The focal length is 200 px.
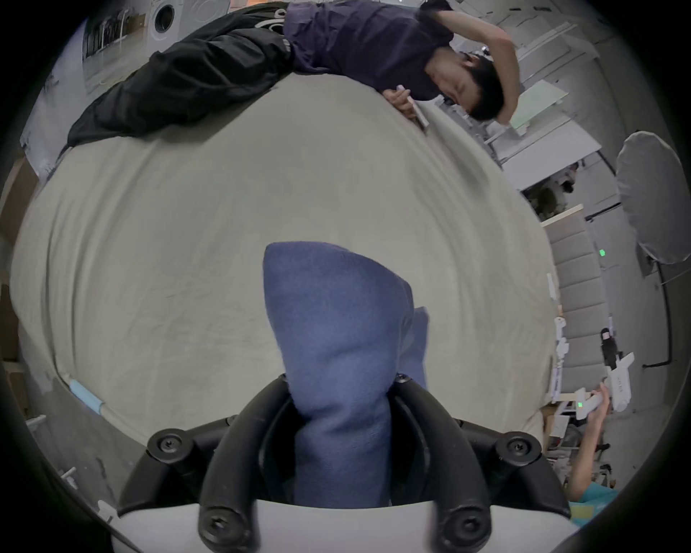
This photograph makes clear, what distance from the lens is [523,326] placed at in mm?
323

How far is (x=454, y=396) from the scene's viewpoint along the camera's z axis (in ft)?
0.74

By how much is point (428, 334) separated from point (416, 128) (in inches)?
16.12

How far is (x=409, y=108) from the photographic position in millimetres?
339

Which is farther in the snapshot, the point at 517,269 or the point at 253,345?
the point at 517,269

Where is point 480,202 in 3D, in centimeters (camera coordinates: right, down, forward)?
(28.6, -16.0, 35.7)

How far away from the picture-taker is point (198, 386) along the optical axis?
0.405 feet

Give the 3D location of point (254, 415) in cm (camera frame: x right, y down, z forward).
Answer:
(-3.5, 5.3, 6.2)

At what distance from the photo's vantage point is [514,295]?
328 millimetres

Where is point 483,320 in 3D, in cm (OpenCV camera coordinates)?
(22.2, 7.0, 27.7)

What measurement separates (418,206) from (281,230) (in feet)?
0.66

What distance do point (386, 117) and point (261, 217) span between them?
33.4 cm

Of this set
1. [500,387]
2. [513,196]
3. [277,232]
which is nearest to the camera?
[277,232]

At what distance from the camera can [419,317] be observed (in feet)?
0.77

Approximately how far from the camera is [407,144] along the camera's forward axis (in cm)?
31.4

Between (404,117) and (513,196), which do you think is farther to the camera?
(513,196)

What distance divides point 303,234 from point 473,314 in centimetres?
26.6

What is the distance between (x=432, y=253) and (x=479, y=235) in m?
0.14

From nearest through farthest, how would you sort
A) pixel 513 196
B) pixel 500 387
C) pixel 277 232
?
pixel 277 232 < pixel 500 387 < pixel 513 196

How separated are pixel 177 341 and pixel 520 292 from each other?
564mm

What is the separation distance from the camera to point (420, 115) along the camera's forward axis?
350 mm

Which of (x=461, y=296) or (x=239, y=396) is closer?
(x=239, y=396)

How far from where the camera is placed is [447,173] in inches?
13.17
